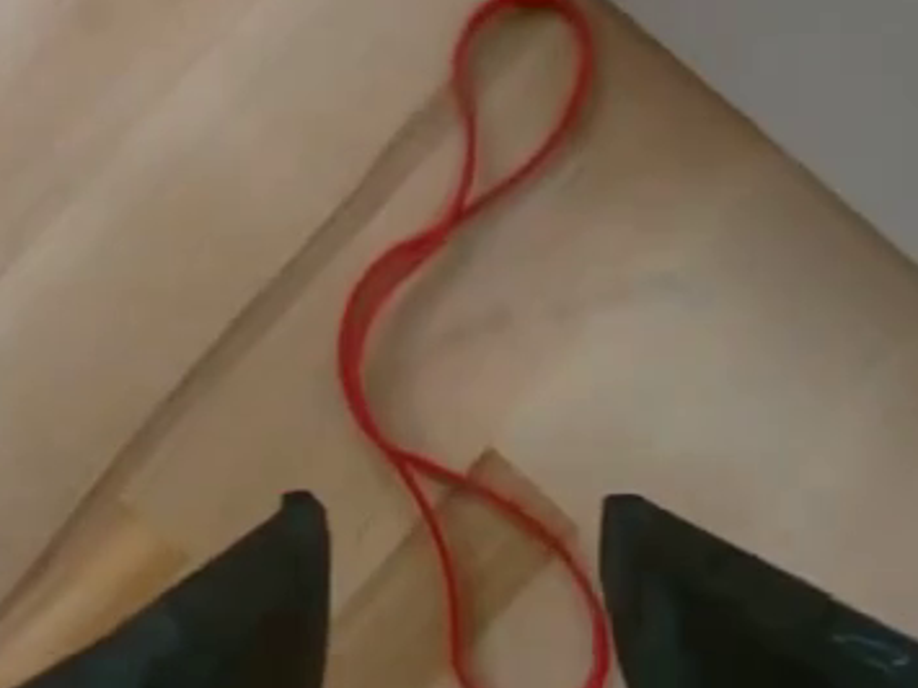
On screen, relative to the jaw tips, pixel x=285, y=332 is higher.
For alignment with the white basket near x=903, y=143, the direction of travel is right.
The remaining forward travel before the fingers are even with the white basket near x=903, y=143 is 3.3 cm.
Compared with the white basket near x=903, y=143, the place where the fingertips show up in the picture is lower.
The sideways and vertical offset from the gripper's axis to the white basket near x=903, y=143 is 6.6 cm right and 4.7 cm up.
